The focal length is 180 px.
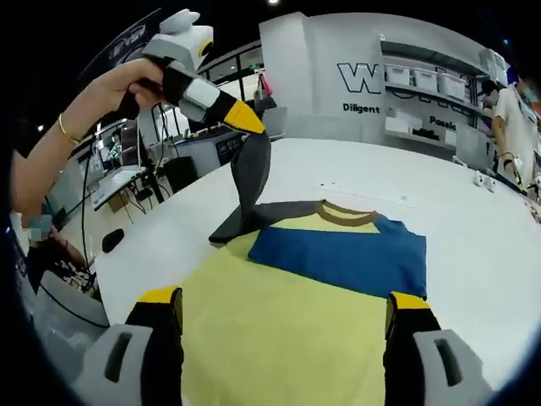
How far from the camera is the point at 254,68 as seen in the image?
2.648 m

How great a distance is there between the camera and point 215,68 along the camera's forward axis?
9.474ft

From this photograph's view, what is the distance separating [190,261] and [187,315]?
114 millimetres

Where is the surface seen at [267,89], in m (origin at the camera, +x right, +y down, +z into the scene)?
(-0.196, -1.778, 2.140)

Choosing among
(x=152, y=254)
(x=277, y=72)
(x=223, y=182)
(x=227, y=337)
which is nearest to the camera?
(x=227, y=337)

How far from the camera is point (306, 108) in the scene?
220.1 centimetres

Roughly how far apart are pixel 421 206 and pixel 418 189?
0.334 feet

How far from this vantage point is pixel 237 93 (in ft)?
10.179

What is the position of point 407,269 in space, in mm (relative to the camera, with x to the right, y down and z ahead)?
(192, 88, 213)

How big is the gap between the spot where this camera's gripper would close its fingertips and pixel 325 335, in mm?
108

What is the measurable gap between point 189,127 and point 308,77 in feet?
6.242

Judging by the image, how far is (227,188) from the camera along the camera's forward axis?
54.6 centimetres

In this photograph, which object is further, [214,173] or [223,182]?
[214,173]

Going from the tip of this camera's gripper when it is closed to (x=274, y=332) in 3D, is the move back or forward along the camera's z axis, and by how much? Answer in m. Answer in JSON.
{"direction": "forward", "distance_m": 0.053}

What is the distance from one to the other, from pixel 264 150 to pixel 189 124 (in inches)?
110.38

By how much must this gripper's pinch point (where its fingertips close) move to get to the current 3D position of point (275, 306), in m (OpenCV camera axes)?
(-0.018, 0.070, 0.085)

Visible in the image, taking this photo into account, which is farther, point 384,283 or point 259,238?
point 259,238

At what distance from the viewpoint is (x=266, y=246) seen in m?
0.304

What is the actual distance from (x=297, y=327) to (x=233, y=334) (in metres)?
0.081

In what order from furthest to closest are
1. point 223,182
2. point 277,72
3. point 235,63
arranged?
point 235,63 > point 277,72 > point 223,182

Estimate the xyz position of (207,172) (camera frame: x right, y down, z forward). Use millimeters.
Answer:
(-991, -524, 2222)

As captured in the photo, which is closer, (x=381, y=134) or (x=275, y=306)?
(x=275, y=306)

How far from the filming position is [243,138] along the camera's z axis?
225.0 cm

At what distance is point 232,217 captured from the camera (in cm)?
38.2

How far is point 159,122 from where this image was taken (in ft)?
14.750

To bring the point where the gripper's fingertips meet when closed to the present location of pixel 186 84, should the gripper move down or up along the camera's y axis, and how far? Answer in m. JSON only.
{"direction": "up", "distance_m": 0.178}

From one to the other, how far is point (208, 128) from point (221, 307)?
2979 mm
